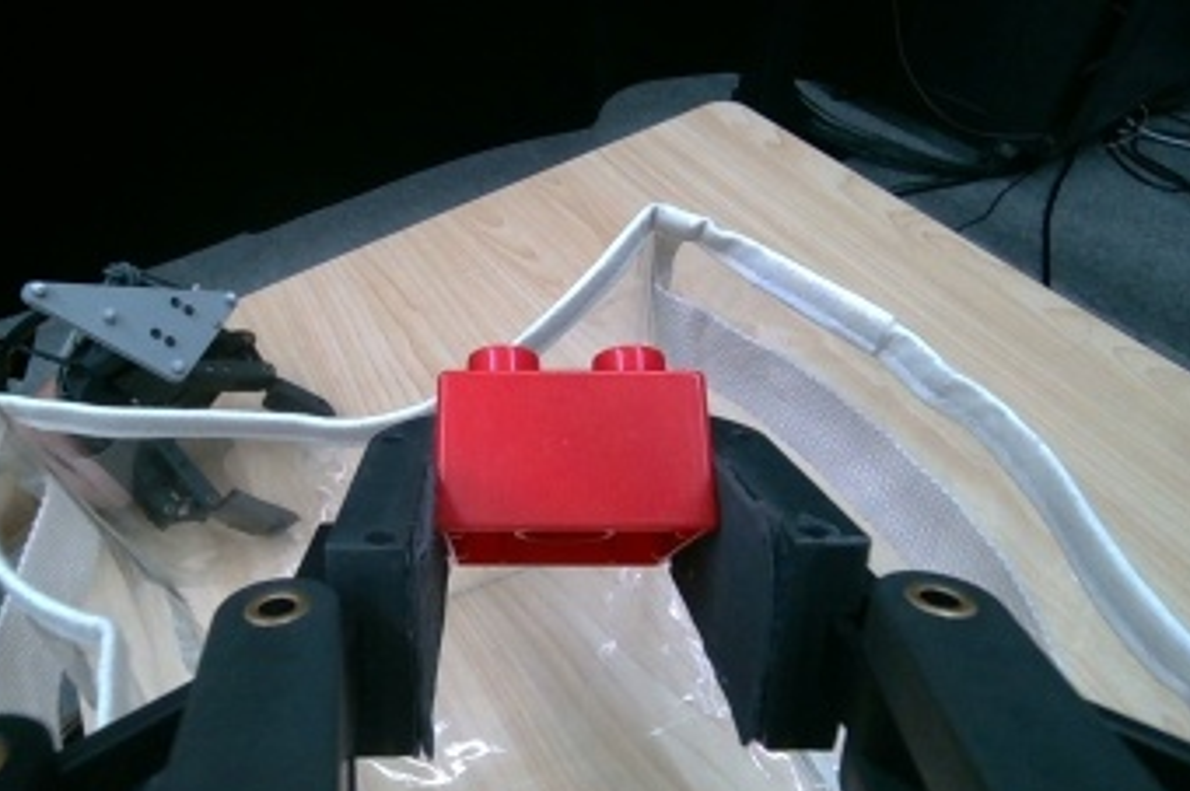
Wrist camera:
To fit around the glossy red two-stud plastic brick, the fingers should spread 3.3 centimeters.
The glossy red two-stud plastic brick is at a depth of 9.2 centimeters.
